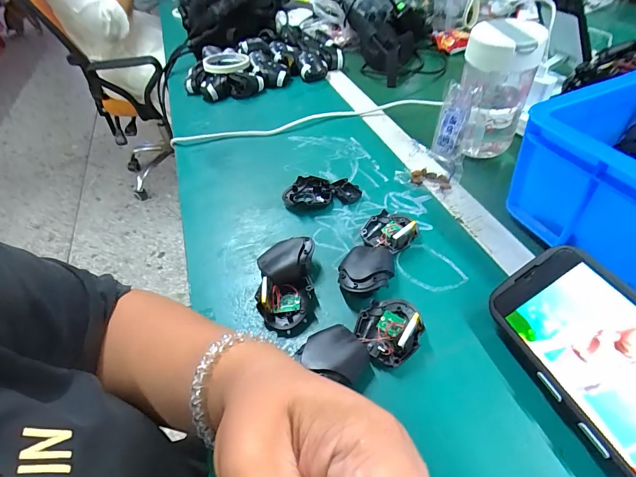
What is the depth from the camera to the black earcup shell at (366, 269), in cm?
35.6
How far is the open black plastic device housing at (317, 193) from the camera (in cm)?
45.8
